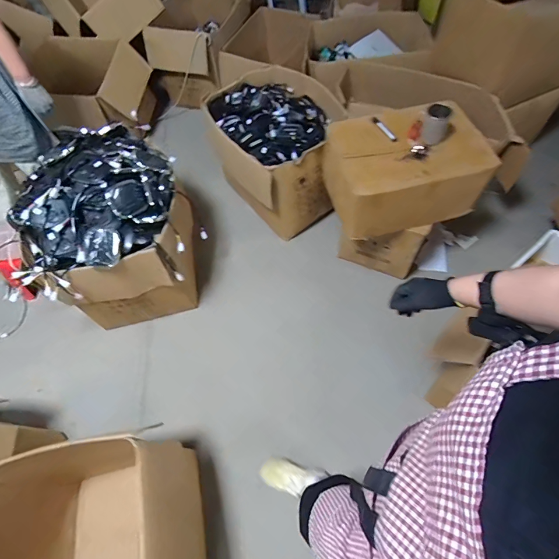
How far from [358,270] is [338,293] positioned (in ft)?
0.590

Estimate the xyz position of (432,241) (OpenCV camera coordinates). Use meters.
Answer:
(0.733, -0.180, 1.573)

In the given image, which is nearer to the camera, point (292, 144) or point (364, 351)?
point (292, 144)

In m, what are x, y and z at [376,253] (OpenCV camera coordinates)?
(0.411, -0.110, 1.405)

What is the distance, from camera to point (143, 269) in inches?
47.50

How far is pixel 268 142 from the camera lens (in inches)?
57.23

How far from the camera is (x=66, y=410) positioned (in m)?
1.395

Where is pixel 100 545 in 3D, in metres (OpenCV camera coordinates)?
(-0.611, 0.915, 1.193)

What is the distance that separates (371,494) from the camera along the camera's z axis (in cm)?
48.5

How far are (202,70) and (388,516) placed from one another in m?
2.040

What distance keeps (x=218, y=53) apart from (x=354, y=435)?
2.030m

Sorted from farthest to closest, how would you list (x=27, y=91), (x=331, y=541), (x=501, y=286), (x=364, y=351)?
(x=364, y=351), (x=27, y=91), (x=331, y=541), (x=501, y=286)

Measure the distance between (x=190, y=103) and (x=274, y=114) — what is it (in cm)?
85.1

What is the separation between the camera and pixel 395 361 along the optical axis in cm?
171.2

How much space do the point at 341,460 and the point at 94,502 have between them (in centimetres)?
102.0

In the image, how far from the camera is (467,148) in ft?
3.510

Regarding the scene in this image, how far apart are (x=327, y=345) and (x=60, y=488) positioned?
1.225 m

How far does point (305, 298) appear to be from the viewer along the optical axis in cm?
179.1

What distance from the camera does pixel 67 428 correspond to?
1.351 meters

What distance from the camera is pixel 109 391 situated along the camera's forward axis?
1.400 m

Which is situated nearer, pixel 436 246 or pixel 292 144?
pixel 292 144

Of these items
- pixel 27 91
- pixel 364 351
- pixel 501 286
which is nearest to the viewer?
pixel 501 286
